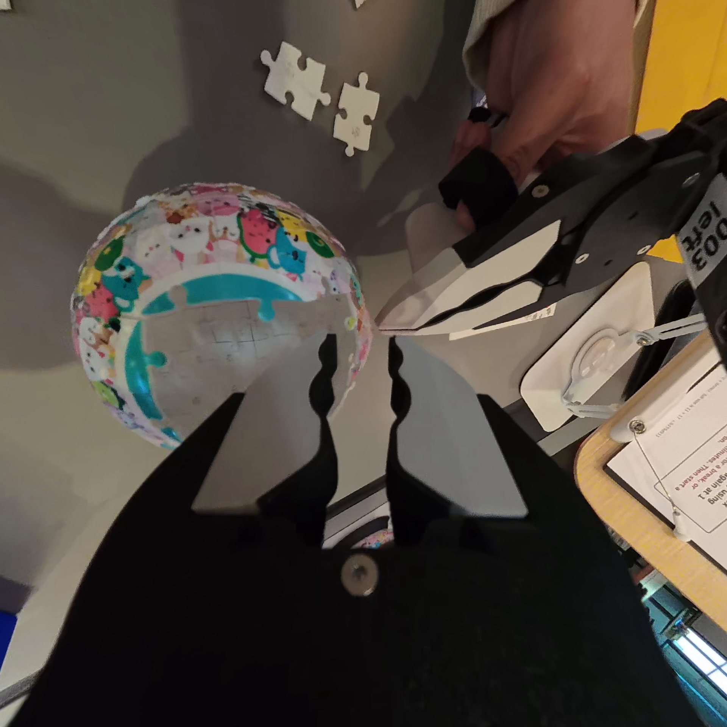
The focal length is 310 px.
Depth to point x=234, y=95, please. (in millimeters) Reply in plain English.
Roughly 168 millimeters.
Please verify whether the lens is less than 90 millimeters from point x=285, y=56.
nope
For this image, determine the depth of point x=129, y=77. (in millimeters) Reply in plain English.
Its depth is about 149 millimeters.
